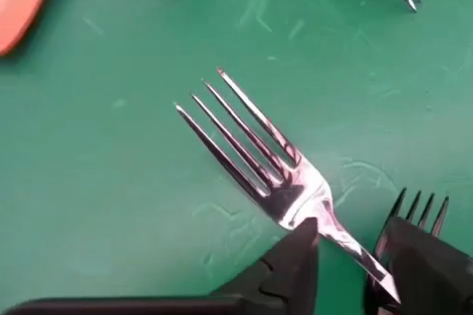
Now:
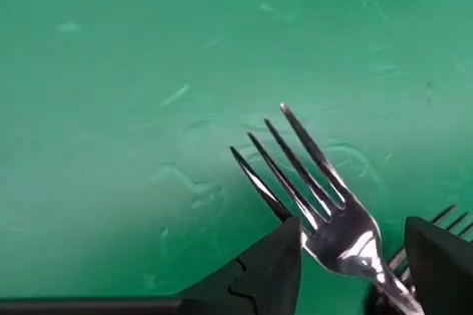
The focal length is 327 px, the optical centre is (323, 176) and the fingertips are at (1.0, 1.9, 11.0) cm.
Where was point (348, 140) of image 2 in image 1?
[361, 157]
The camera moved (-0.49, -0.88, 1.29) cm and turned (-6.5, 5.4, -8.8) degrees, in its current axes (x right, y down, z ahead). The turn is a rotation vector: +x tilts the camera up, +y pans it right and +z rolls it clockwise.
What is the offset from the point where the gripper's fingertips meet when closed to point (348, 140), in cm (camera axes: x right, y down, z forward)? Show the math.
Match in image 1: (361, 157)
Lens distortion: small
Corrected for the turn = (361, 157) rotated by (6.5, -5.4, 8.8) degrees = (336, 123)
Parallax in y = 123 - 140 = -17 px
Pixels from centre = 123 - 176 = -53 px
Depth = (focal length · move down - pixels from centre · move ahead) / parallax = (327 · (-0.88) - (-53) · 1.29) / (-17) = (-287.76 - (-68.37)) / (-17) = -219.39 / (-17) = 12.9 cm
Right of the camera = (x - centre x) · depth / focal length = (348 - 323) · 12.9 / 327 = 1.0 cm
Down from the camera = (y - centre y) · depth / focal length = (140 - 176) · 12.9 / 327 = -1.4 cm
From the fingertips = (right, down, depth) - fingertips = (1.0, -1.4, 12.9) - (1.0, 1.9, 11.0) = (0.0, -3.3, 1.9) cm
Between the fingers? no
